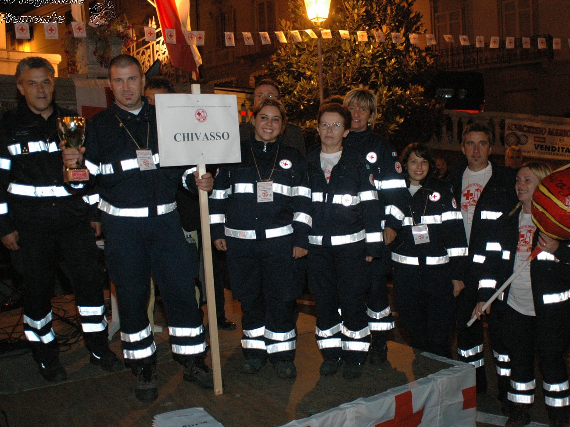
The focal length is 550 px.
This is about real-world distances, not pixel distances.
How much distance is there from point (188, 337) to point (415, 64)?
997cm

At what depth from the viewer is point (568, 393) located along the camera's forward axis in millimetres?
3917

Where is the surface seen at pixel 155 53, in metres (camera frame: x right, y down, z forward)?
(-2.85, -3.53, 12.16)

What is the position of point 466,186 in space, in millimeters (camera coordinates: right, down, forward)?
(1622, -237, 4948)

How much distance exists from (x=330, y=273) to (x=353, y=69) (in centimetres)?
812

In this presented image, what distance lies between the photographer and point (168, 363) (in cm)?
459

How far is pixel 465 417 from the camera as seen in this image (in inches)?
166

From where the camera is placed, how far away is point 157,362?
15.1 feet

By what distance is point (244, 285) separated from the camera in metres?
4.31

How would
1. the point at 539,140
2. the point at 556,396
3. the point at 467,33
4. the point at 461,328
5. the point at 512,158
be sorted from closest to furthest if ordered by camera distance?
1. the point at 556,396
2. the point at 461,328
3. the point at 512,158
4. the point at 539,140
5. the point at 467,33

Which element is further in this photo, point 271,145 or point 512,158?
point 512,158

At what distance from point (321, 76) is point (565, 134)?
10636 millimetres

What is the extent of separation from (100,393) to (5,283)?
3.63 meters

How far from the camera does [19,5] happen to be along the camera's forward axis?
91.1 feet

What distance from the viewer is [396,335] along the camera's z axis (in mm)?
6327

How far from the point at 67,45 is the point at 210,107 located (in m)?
7.92

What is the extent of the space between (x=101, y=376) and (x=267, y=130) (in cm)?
235

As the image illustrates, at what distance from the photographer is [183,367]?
430cm

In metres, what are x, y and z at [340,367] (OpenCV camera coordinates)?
(0.45, 1.25, 4.44)

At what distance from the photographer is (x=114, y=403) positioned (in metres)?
3.82

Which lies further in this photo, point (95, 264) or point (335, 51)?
point (335, 51)

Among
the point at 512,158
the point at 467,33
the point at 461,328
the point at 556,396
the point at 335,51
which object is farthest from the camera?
the point at 467,33

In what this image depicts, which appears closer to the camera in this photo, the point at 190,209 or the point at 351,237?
the point at 351,237
